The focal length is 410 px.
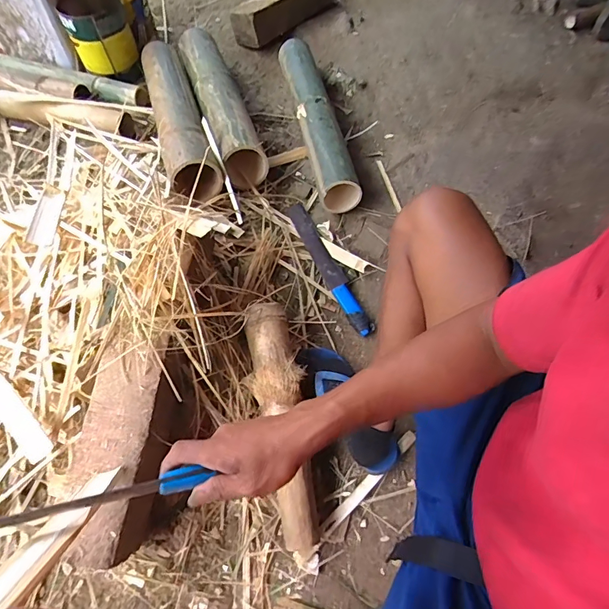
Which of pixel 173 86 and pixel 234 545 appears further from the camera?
pixel 173 86

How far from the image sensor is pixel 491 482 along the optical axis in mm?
436

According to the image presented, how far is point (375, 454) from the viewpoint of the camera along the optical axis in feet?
2.412

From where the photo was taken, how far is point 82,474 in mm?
611

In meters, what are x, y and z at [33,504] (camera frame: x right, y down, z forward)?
(-0.472, 0.347, 0.708)

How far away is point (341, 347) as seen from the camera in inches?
34.34

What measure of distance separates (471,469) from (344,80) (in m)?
1.200

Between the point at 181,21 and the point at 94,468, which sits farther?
the point at 181,21

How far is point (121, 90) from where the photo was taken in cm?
122.3

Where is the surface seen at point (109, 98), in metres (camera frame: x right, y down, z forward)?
(-0.593, -0.625, 1.237)

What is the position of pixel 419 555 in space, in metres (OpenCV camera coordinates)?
(0.139, 0.304, 0.494)

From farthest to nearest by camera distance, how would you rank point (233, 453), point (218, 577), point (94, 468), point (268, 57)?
point (268, 57)
point (218, 577)
point (94, 468)
point (233, 453)

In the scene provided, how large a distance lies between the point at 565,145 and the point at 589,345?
1162mm

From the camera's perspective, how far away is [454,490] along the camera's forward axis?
0.481m

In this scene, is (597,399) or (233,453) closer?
(597,399)

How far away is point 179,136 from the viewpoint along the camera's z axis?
934 millimetres

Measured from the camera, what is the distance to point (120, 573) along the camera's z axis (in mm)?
673

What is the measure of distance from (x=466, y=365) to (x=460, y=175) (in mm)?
838

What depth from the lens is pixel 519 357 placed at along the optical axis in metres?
0.371

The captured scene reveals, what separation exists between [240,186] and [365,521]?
79.0 cm

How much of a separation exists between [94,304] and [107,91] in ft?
2.867

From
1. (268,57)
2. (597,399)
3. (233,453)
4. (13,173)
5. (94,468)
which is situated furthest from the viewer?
(268,57)

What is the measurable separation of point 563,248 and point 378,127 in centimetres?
60.7
